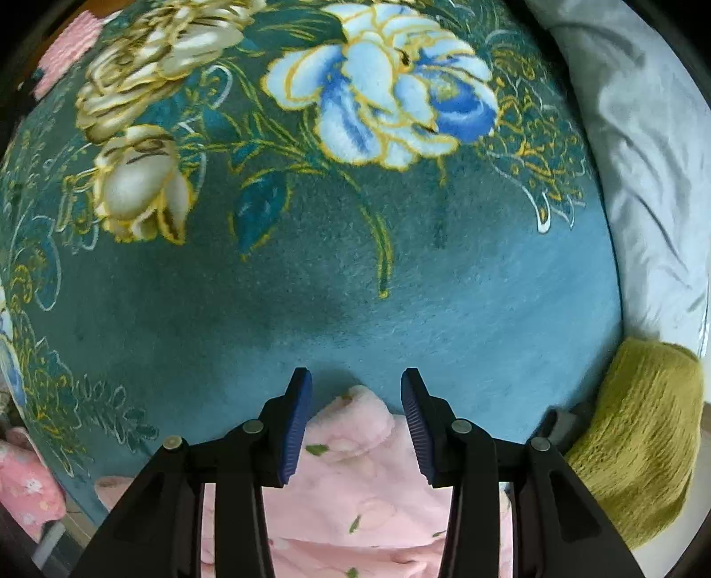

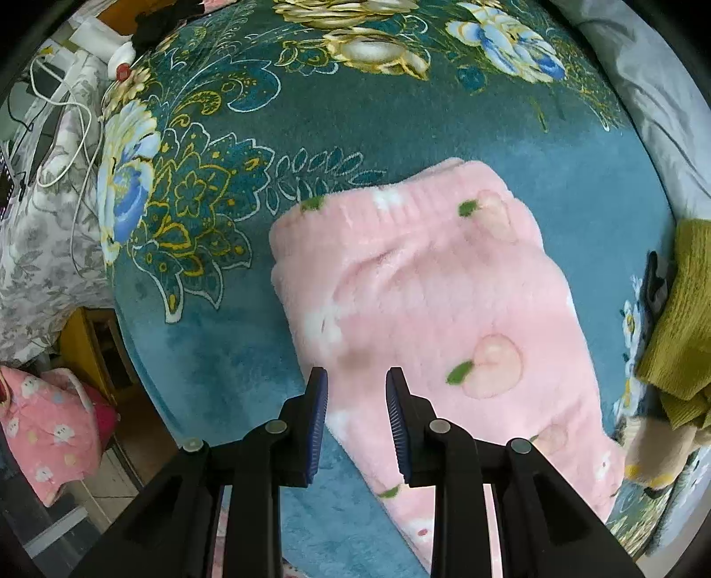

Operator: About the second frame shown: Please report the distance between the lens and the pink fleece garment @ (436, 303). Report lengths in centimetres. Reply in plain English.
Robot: Somewhere near 14.1 cm.
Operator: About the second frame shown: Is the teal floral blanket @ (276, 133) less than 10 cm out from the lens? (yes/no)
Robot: No
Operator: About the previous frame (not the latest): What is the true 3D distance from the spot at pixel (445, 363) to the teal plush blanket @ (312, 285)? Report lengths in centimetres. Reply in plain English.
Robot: About 10.9 cm.
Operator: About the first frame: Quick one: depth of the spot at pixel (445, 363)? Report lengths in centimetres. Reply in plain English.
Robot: Estimated at 18.9 cm.
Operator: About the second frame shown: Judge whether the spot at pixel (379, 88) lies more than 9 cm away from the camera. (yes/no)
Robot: Yes
